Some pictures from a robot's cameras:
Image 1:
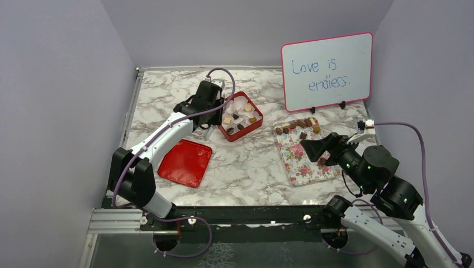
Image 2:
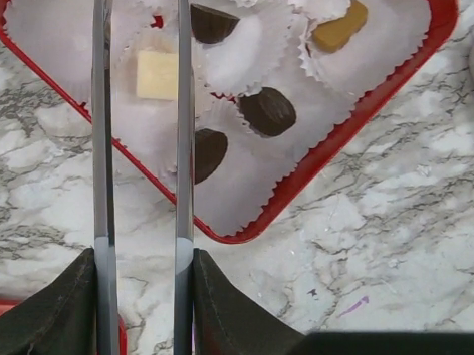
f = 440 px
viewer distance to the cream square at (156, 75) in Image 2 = 25.5 centimetres
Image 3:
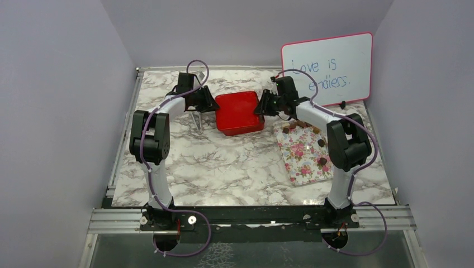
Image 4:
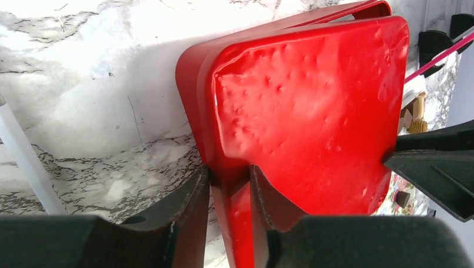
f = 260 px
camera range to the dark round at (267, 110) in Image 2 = 27.1 centimetres
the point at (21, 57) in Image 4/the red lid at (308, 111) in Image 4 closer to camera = the point at (21, 57) in Image 4
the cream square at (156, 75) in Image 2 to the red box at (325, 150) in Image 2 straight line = 10.6 centimetres
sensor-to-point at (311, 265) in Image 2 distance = 31.1 centimetres
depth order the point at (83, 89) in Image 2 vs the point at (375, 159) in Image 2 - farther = the point at (375, 159) in Image 2
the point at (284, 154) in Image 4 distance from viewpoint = 15.9 centimetres
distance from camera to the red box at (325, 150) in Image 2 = 25.7 centimetres
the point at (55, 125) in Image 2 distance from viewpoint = 25.9 centimetres
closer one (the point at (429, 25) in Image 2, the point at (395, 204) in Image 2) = the point at (429, 25) in Image 2
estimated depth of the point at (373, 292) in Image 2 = 32.5 centimetres
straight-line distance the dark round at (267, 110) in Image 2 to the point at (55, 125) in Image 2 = 13.1 centimetres
